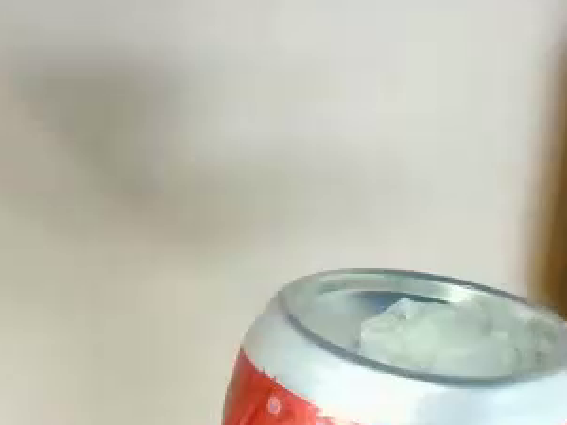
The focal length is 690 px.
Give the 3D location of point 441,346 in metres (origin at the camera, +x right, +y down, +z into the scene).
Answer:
(0.023, 0.019, 0.097)

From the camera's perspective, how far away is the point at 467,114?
23.8 cm

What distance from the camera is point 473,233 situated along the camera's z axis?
25.8 centimetres

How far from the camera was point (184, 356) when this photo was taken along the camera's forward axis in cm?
23.3

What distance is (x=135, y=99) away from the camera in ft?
0.646

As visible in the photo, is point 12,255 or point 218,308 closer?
point 12,255

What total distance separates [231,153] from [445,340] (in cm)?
12.7

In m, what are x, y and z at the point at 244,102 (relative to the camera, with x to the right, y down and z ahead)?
(-0.012, -0.034, 0.209)

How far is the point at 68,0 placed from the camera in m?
0.181

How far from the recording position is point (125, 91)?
0.641 feet

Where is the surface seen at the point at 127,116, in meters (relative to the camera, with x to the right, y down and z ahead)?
(-0.046, -0.028, 0.198)

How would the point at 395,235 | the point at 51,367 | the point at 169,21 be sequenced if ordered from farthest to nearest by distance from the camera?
the point at 395,235 > the point at 51,367 > the point at 169,21

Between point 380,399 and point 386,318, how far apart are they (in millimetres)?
18

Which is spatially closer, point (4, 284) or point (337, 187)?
point (4, 284)

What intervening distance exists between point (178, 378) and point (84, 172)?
8.2cm

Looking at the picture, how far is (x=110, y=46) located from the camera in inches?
7.44

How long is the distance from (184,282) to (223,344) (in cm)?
2.9

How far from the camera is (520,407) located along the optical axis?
8.7 cm

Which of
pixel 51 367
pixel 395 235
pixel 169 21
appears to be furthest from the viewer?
pixel 395 235

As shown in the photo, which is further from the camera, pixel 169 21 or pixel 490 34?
pixel 490 34

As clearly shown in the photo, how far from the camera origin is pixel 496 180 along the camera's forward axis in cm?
25.3

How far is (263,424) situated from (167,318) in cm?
13.7

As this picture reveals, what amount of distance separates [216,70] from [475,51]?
9.2cm
